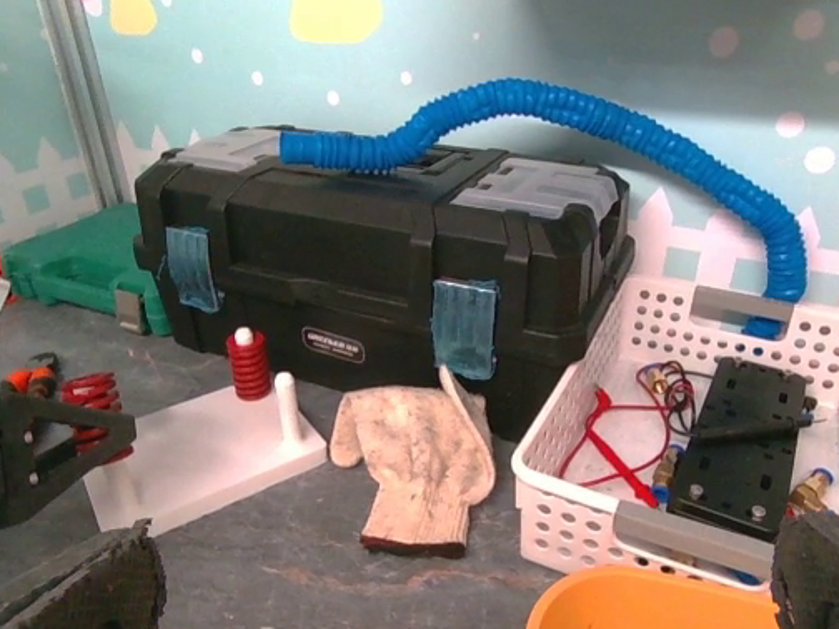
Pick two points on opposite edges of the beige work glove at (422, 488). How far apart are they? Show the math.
Actual size ≈ 12.1 cm
Endpoints: (395, 387), (440, 554)
Size in pixels = √((440 − 395)² + (554 − 387)²) = 173 px
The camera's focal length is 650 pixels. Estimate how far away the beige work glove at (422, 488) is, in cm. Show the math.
Depth = focal length × actual size ÷ size in pixels = 650 × 12.1 ÷ 173 = 45.5 cm
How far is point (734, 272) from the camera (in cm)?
56.7
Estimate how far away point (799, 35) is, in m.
0.472
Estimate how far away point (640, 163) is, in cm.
56.0
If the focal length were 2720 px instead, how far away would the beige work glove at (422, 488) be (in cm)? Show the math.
Depth = focal length × actual size ÷ size in pixels = 2720 × 12.1 ÷ 173 = 190.2 cm
